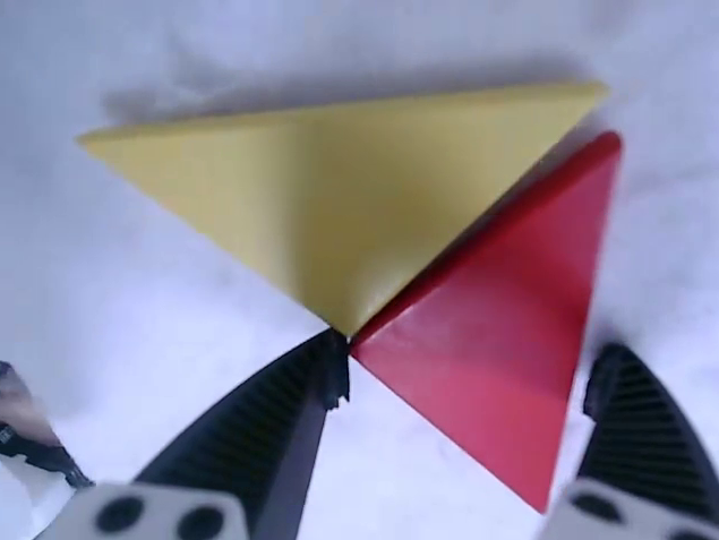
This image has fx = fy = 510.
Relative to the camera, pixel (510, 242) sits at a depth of 9.5cm.
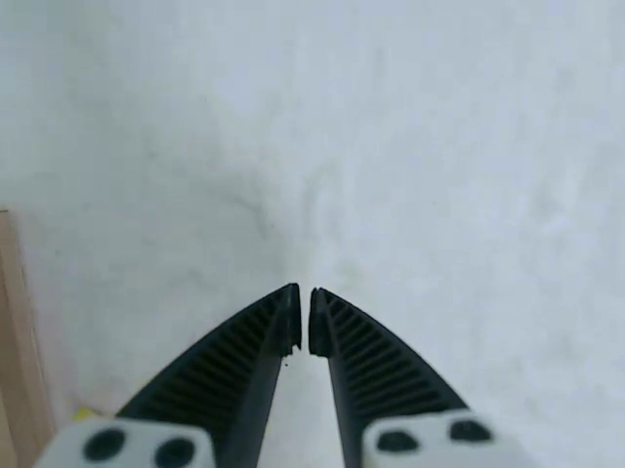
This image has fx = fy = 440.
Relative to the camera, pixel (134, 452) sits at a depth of 7.0cm.
